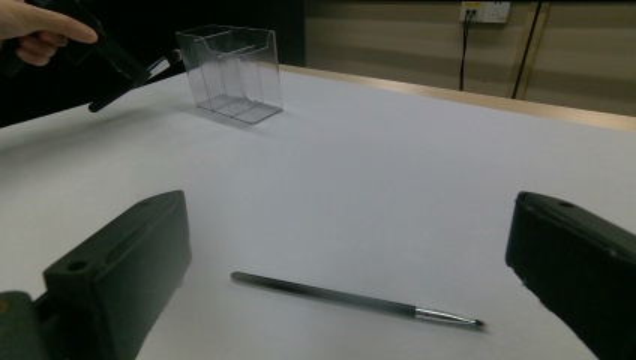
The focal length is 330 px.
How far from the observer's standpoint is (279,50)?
1.276 m

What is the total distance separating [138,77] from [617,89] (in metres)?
1.515

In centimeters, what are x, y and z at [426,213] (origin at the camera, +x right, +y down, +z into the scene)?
(8.4, 2.6, 25.1)

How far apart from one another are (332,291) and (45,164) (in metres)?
0.358

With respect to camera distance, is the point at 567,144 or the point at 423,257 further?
the point at 567,144

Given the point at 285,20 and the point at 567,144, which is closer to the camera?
the point at 567,144

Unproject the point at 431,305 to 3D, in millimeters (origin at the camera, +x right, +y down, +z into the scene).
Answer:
(66, 72, 187)

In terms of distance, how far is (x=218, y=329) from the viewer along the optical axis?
7.21 inches

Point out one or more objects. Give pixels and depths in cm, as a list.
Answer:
- box (231, 71): 37.9 cm

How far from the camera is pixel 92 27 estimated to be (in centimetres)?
36.2

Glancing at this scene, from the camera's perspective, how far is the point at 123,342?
0.059 m

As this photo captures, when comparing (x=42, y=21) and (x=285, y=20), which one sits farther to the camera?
(x=285, y=20)

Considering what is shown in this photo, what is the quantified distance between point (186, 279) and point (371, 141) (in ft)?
0.743

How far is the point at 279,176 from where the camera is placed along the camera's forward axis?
308 millimetres

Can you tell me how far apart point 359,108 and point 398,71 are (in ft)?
4.135

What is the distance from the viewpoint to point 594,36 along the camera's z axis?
1129 mm

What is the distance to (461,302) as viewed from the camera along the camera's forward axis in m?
0.187

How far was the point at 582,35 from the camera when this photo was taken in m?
1.143
